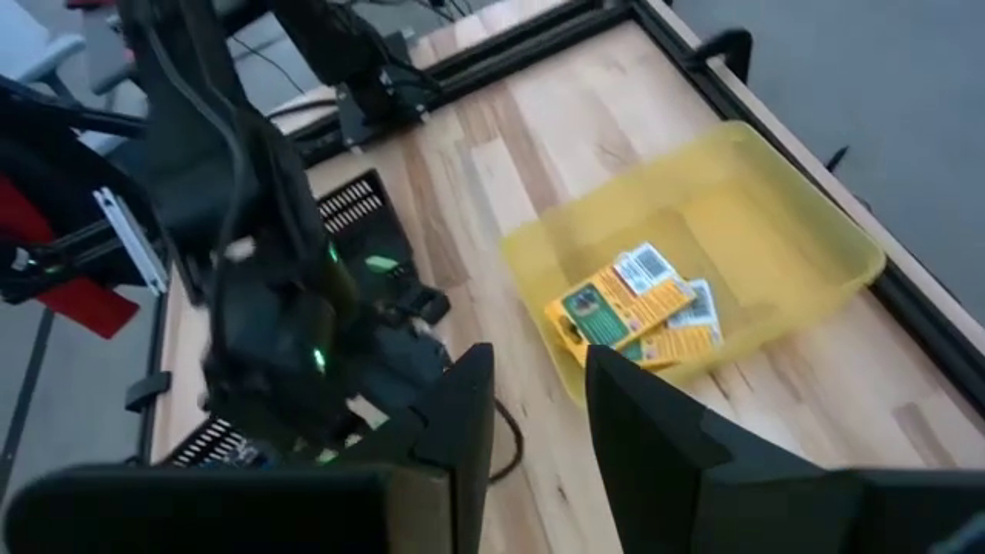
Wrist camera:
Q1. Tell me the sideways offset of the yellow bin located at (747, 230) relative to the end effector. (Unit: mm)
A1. right 228mm

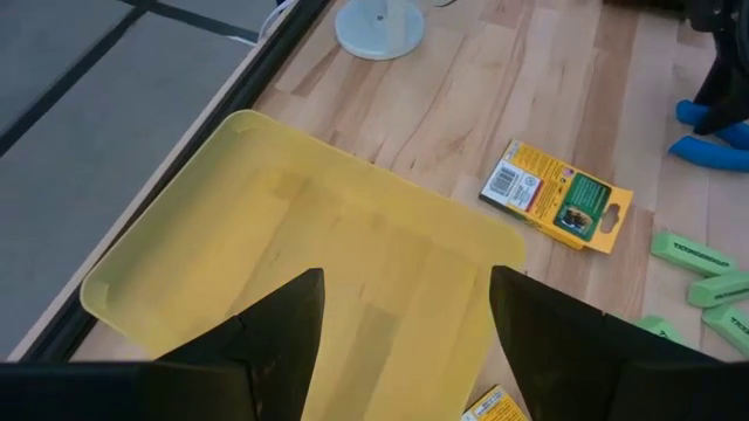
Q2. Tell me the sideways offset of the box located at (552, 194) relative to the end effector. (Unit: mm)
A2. right 148mm

